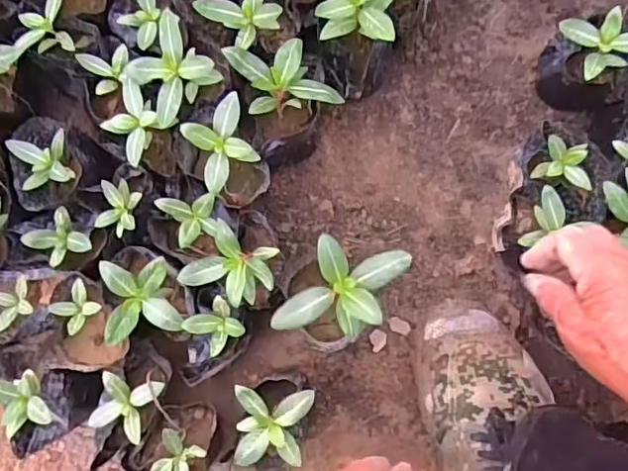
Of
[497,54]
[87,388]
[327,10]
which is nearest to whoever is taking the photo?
[327,10]

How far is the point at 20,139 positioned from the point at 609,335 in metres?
0.49

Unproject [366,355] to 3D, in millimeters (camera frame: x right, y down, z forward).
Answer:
(49, 110, 530)

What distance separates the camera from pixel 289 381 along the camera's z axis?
0.46m

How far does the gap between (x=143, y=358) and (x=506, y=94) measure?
0.42 metres

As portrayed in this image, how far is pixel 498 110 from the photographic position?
21.69 inches

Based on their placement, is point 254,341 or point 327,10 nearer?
point 327,10

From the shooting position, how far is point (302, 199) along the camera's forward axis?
55.2 centimetres

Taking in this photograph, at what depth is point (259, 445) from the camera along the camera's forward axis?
0.44 meters

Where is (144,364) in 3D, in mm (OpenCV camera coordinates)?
(-151, 115, 515)

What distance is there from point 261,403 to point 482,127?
0.33 meters

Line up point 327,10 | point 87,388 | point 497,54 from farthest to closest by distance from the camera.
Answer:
point 497,54 → point 87,388 → point 327,10

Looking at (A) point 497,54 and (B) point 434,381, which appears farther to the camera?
(A) point 497,54

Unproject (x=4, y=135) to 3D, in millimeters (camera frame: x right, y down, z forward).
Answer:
(-274, -89, 513)

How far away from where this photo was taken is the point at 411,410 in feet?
1.72

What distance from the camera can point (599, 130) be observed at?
529mm

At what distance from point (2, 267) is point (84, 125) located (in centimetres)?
16.7

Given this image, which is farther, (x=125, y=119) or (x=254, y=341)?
(x=254, y=341)

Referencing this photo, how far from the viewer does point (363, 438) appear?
52.2 cm

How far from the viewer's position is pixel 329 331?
48.8cm

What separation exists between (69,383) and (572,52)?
51.8 centimetres

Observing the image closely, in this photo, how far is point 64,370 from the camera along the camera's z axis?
0.49 metres

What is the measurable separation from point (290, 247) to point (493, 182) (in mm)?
200
